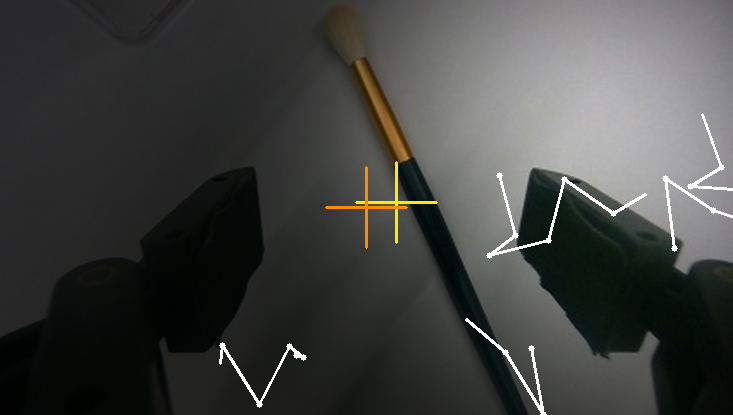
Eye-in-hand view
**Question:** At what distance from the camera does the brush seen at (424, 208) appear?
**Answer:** 12.5 cm

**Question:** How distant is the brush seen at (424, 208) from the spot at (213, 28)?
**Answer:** 9.0 cm

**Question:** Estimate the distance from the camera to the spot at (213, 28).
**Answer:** 12.1 cm

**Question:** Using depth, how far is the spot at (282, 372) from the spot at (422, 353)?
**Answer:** 4.7 cm

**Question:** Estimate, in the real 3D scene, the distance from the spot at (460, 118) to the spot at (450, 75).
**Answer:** 1.5 cm

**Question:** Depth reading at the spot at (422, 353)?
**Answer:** 12.7 cm

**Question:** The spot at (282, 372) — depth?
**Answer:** 12.2 cm

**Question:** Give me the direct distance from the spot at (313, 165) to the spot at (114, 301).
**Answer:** 7.4 cm

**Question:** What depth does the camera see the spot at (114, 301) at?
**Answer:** 6.1 cm

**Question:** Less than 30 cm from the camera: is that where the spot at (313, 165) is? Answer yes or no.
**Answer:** Yes

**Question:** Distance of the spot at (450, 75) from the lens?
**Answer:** 12.9 cm

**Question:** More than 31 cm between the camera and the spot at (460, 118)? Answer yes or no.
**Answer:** No

